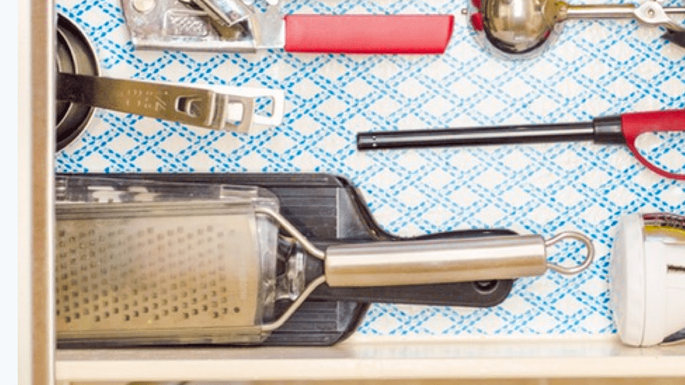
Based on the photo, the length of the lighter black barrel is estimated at 140 mm.
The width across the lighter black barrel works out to 9 mm.
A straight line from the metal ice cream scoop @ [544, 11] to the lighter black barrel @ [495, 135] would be 71 mm long.
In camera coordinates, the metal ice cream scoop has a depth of 831 mm.
